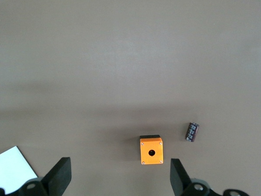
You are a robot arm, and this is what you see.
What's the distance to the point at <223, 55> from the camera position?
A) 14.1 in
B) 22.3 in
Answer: B
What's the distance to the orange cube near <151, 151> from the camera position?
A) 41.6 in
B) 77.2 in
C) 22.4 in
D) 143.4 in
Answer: C
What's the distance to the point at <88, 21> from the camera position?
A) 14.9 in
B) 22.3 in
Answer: B
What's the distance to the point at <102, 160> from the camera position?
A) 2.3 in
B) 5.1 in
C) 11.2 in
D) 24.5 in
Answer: D
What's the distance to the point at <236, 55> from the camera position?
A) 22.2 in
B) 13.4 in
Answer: A
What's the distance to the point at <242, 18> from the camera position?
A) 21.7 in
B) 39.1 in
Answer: A
